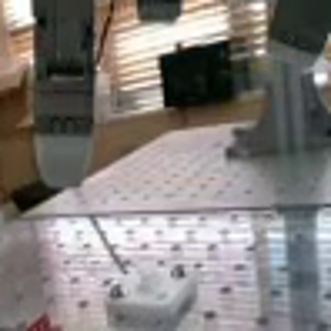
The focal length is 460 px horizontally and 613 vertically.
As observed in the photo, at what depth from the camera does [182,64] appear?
2.695 m

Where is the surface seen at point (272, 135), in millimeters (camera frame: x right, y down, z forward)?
(118, -25, 531)

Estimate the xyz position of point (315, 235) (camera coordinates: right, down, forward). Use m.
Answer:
(0.092, 0.033, 0.292)

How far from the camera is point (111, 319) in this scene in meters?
0.238

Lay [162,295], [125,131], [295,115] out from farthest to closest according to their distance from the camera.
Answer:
1. [125,131]
2. [295,115]
3. [162,295]

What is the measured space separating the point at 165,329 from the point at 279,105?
0.341m

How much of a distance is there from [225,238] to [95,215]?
158 mm

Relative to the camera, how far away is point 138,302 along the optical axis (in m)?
0.235

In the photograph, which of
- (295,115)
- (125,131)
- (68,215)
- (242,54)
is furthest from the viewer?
(125,131)

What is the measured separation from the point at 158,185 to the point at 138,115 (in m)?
2.443

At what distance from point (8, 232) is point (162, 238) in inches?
6.91

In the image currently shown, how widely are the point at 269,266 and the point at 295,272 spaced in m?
0.017

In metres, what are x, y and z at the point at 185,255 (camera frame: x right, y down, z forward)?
(0.012, 0.044, 0.298)

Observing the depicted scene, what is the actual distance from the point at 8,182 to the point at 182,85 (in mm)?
1594

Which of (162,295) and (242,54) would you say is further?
(242,54)

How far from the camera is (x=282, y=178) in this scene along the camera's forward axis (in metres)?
0.425

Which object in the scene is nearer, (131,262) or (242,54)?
(131,262)

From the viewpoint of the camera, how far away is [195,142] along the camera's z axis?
2.231ft

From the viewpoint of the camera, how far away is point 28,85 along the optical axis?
3.301m

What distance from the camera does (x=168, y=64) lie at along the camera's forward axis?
273.8cm

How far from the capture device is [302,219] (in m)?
0.325

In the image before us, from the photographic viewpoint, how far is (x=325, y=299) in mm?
222

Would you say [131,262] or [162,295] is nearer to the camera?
[162,295]
